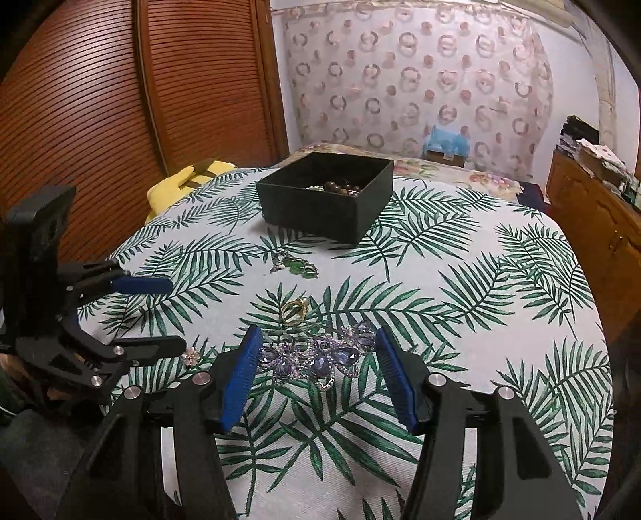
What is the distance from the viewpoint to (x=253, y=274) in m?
0.238

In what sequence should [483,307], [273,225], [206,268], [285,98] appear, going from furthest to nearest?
[285,98] > [273,225] > [206,268] > [483,307]

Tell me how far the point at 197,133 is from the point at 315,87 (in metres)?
1.489

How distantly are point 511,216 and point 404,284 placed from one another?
0.234 meters

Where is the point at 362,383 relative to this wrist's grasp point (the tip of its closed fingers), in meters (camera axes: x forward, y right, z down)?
(0.018, 0.027, 0.037)

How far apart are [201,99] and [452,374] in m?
1.219

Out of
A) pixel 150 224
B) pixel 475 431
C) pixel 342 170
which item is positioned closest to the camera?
pixel 475 431

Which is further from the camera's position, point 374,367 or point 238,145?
point 238,145

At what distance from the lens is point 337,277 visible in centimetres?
22.3

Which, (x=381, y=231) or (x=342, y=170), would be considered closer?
(x=381, y=231)

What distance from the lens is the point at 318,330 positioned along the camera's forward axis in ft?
0.600

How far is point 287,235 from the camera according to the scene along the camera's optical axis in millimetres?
282

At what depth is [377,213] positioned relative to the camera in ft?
0.928

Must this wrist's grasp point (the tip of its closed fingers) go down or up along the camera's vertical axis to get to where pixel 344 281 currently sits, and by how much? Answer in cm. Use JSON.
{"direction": "up", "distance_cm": 2.7}

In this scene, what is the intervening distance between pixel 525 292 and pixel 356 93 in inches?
84.89

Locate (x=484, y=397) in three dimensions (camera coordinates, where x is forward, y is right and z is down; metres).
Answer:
(0.065, 0.060, 0.046)

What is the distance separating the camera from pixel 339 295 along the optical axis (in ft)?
0.677

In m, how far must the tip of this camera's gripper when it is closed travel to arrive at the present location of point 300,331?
0.057

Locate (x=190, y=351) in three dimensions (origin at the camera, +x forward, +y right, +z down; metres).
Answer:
(0.175, -0.105, 0.066)

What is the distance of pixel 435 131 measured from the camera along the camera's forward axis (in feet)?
5.360

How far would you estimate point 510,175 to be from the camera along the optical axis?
1470mm

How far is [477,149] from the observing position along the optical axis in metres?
1.528

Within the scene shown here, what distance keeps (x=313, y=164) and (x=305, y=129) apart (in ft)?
7.093

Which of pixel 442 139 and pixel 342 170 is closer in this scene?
pixel 342 170

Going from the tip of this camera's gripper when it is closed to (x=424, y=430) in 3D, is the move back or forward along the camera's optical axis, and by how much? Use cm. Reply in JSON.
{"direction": "back", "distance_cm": 6.8}

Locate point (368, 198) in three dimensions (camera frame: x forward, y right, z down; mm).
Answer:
(243, 51, -74)

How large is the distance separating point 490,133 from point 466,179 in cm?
93.6
